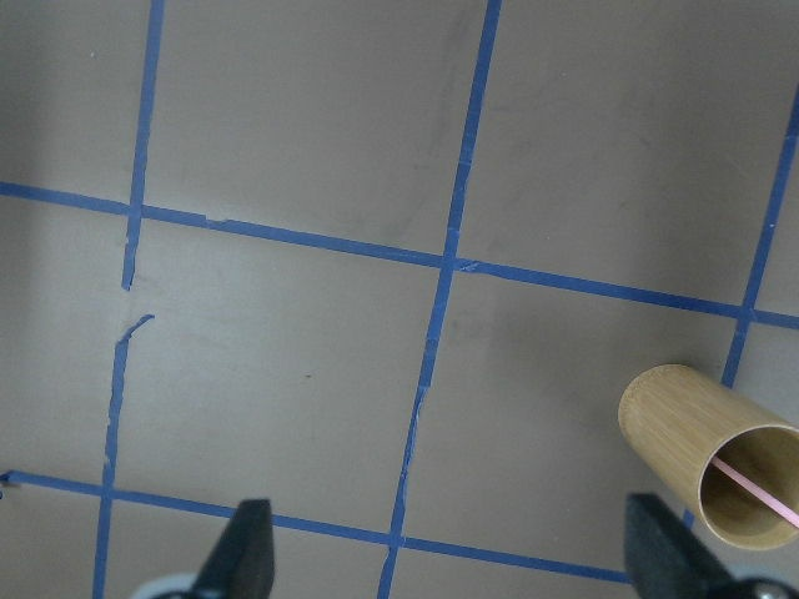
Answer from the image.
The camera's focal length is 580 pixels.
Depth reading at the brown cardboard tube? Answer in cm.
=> ~38.2 cm
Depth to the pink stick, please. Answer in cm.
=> ~35.3 cm
